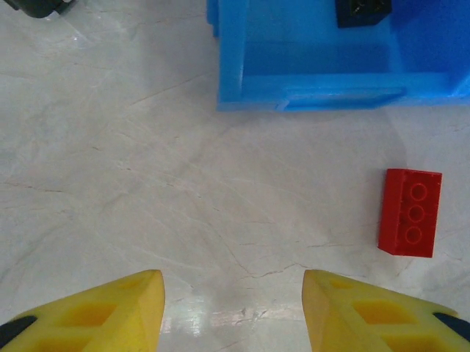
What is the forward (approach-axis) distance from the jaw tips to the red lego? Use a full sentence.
The approach-axis offset between the TCP and the red lego is 11.1 centimeters.
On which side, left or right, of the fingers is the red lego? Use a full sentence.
Relative to the gripper, the red lego is on the right.
